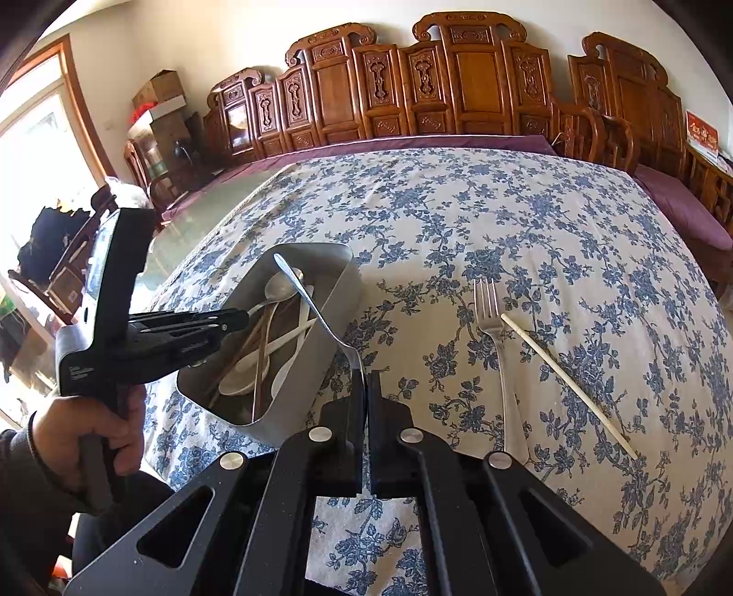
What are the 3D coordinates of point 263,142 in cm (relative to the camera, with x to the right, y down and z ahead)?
(-61.4, -101.3, 141.6)

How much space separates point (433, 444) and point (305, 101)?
5.409 feet

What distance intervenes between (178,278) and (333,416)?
1.702 ft

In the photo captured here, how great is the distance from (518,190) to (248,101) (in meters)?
1.688

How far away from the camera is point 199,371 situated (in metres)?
0.245

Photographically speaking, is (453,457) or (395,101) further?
(395,101)

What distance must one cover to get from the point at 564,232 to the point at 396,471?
400 millimetres

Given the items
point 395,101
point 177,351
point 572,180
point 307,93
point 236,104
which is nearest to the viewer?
point 177,351

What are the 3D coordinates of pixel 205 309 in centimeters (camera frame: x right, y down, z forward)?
(-23.5, -0.1, 36.9)

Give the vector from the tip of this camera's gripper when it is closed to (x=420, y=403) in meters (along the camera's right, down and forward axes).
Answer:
(0.044, 0.040, 0.089)

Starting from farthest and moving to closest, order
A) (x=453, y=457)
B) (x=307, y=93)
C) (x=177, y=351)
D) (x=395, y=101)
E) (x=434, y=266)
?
(x=307, y=93) → (x=395, y=101) → (x=434, y=266) → (x=177, y=351) → (x=453, y=457)

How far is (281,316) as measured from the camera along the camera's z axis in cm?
30.5

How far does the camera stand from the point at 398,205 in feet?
1.442

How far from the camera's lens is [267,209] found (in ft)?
1.830

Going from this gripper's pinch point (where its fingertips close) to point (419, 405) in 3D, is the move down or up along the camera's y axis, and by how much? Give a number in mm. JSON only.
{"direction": "down", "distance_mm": 41}

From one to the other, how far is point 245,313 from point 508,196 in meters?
0.428

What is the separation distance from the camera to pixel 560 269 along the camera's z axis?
0.275m

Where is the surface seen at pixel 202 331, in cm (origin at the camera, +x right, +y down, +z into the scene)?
(-10.6, 1.4, 16.2)

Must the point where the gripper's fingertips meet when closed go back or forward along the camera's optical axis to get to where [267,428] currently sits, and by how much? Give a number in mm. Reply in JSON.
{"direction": "forward", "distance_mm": 56}

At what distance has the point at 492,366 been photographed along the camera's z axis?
22.3 centimetres

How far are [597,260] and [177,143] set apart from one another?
2077mm

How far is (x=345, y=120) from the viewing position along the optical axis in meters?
1.200

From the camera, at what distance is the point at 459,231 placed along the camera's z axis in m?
0.358

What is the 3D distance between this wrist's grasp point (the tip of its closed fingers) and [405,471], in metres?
0.063

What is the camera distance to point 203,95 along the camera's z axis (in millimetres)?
1311

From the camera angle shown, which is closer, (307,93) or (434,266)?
(434,266)

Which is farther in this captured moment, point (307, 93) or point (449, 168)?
point (307, 93)
